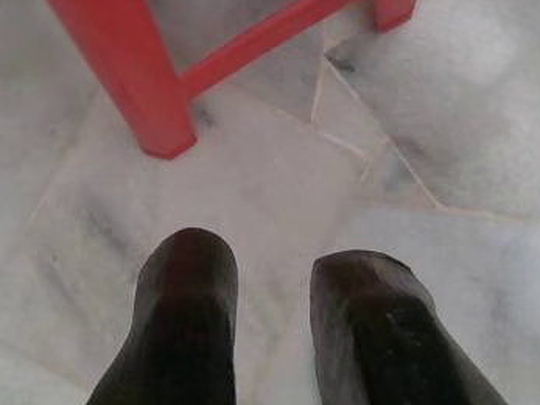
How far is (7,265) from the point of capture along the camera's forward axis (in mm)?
696

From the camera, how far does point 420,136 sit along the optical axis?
2.221ft

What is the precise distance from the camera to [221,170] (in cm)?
68.9

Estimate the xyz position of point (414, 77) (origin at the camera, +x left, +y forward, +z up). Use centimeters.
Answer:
(-15.2, 68.8, 13.2)

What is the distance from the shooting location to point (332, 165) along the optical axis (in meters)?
0.680

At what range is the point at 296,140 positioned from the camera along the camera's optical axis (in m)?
0.687

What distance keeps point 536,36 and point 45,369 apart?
2.076 feet

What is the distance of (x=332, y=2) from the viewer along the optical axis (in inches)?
23.22

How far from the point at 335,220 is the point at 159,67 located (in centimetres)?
25.2

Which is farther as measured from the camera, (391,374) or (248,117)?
(248,117)

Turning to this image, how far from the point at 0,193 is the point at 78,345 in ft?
0.644

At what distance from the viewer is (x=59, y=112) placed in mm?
718

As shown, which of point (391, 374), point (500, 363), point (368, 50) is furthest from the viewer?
point (368, 50)

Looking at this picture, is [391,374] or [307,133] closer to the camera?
[391,374]

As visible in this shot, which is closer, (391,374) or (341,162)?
(391,374)

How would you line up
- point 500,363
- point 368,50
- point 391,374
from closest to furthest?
point 391,374 → point 500,363 → point 368,50

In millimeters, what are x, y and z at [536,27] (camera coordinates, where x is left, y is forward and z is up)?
(-277, 687, 182)

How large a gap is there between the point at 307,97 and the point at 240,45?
5.42 inches

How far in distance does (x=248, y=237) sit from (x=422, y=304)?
602 millimetres

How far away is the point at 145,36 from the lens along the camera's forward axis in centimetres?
47.7

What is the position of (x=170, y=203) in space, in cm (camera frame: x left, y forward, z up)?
(10.9, 68.9, -0.1)

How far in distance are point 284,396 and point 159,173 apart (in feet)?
0.894

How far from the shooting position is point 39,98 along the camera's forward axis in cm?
72.4
